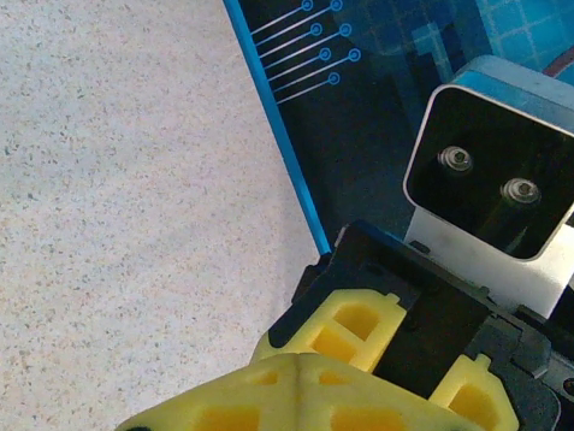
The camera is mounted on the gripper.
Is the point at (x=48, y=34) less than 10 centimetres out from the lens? no
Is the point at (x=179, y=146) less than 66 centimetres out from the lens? yes
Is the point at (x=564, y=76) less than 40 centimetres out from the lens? no
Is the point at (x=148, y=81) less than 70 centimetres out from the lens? yes
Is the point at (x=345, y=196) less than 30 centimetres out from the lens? no
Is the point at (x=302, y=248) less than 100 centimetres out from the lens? yes
